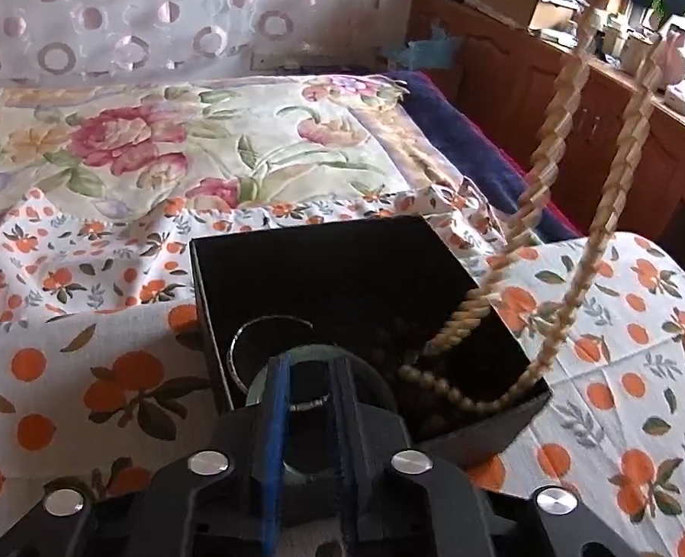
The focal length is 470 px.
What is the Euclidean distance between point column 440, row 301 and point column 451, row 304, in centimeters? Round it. 1 cm
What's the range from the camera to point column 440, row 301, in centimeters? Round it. 25 cm
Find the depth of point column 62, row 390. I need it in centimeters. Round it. 20 cm
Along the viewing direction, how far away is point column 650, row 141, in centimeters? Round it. 111 cm
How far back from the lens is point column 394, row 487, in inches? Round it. 3 in
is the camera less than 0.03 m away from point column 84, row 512 nope
